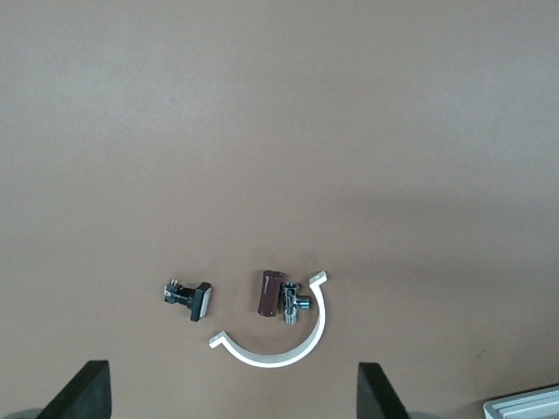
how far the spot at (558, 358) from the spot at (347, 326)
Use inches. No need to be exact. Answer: about 13 in
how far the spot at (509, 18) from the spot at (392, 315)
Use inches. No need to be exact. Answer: about 17 in
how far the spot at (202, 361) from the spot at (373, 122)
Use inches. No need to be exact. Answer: about 17 in
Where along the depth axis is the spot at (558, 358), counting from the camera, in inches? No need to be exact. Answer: about 25 in
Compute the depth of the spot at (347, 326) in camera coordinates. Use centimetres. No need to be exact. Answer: about 62 cm
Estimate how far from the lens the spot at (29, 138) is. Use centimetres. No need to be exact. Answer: about 57 cm
